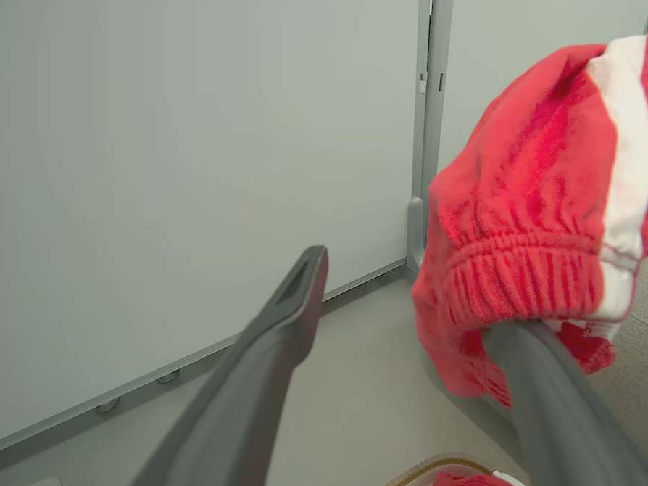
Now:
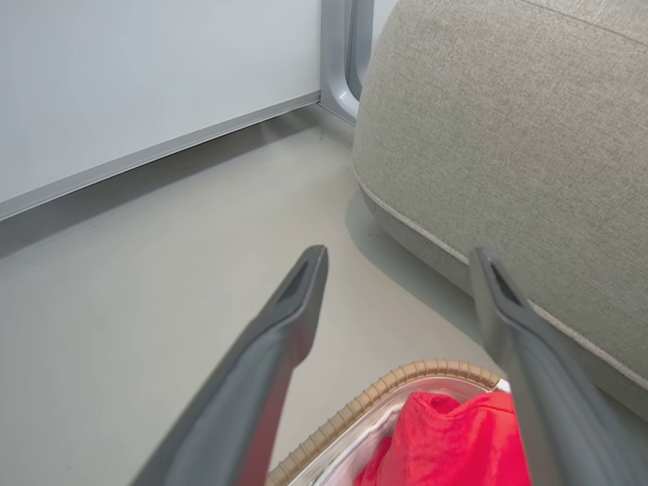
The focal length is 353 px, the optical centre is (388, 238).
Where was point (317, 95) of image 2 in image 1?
[404, 259]
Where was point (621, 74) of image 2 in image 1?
hidden
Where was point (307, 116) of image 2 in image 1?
[399, 271]
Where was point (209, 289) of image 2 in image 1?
[330, 397]
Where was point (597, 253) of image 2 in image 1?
hidden
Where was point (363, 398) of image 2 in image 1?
[413, 467]
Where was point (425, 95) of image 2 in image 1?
hidden
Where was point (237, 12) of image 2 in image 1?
[358, 225]
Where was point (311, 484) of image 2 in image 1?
out of view
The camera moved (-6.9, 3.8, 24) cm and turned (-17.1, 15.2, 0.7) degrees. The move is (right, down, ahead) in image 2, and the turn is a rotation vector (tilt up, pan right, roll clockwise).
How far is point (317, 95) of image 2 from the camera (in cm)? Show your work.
In image 1: (404, 259)
Lens distortion: small
Corrected for the turn = (404, 259) rotated by (17.1, -15.2, -0.7) degrees = (307, 151)
Shift in y = 151 - 95 = 56 px
Pixels from centre = 151 - 238 = -87 px
Depth = (focal length × move down - pixels from centre × move ahead) / shift = (353 × 3.8 - (-87) × 24) / 56 = (1341.4 - (-2088)) / 56 = 3429.4 / 56 = 61.2 cm
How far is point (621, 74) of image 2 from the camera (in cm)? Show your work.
In image 1: hidden, so can't triangulate
Estimated depth ≈ 21.5 cm
